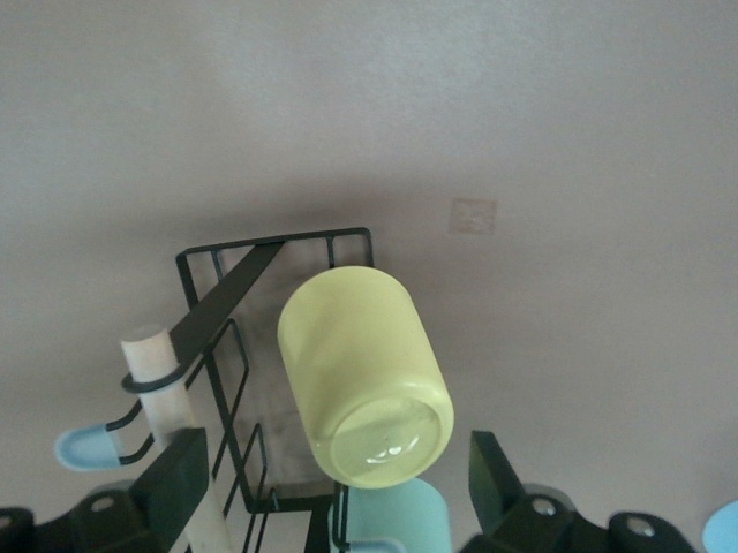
### Tell me which of the wooden rod handle @ (168, 410) and the light blue cup @ (392, 520) sits nearer to the lens. Reply in plain English.
Of the wooden rod handle @ (168, 410) and the light blue cup @ (392, 520), the one in front from the camera's view is the wooden rod handle.

### Tell me which of the yellow cup @ (363, 373) and the spot at (701, 368) sits nearer to the lens. Reply in plain English.
Of the yellow cup @ (363, 373) and the spot at (701, 368), the one in front from the camera's view is the yellow cup @ (363, 373).

### Tell me which of the spot at (245, 418) and the spot at (552, 152) sits nearer to the lens. Reply in plain English.
Of the spot at (245, 418) and the spot at (552, 152), the one in front from the camera's view is the spot at (552, 152).

### Guess how far the spot at (22, 142) is from the lens. Reply in plain English.
From the lens, the spot at (22, 142) is about 0.282 metres away.

